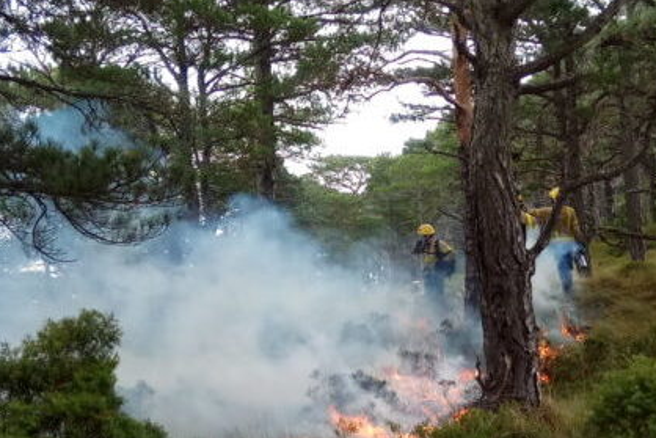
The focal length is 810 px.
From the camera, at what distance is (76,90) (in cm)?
845

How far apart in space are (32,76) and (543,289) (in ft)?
31.9

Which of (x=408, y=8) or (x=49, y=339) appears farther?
(x=408, y=8)

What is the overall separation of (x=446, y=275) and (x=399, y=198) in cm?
2174

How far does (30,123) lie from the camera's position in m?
7.47

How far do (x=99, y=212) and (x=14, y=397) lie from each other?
2.00m

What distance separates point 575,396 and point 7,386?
5377 millimetres

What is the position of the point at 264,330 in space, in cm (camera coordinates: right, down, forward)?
(-115, 202, 1462)

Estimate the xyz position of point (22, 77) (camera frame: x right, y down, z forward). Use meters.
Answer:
(-3.09, -1.43, 8.25)

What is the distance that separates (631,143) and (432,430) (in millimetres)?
10839

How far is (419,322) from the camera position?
14.2 metres

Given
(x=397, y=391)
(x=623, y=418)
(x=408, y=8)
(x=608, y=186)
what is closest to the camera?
(x=623, y=418)

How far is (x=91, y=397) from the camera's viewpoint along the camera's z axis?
6.45 m

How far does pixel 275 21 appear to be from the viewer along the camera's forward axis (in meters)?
15.4

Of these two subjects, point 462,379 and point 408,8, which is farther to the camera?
point 408,8

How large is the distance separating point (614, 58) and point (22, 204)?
19.7 feet

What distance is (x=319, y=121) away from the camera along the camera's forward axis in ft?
61.4

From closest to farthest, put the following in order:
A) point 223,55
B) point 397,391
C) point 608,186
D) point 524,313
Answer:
point 524,313
point 397,391
point 223,55
point 608,186

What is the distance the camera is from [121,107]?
8499 mm

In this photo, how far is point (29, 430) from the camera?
6.27 metres

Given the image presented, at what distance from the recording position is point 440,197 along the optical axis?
34.2 m

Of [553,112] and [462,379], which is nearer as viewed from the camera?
[462,379]

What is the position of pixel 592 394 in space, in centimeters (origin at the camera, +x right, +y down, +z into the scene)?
(261, 173, 793)
